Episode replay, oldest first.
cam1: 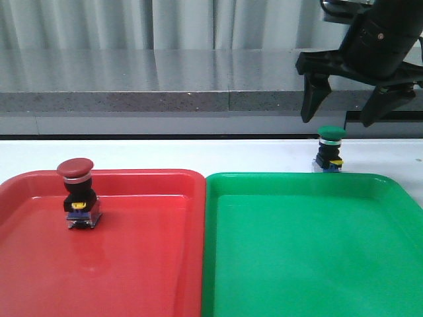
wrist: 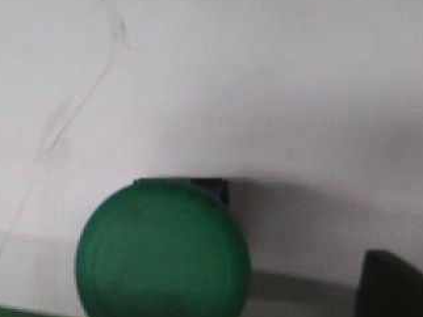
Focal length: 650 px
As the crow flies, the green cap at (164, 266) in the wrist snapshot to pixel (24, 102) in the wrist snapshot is 10.6cm.
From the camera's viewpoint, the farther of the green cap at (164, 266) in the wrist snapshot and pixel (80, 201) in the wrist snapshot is pixel (80, 201) in the wrist snapshot.
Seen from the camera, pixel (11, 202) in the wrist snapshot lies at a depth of 22.0cm.
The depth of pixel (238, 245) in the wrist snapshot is 14.5cm.
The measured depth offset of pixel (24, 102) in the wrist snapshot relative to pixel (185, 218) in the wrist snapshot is 7.8cm.
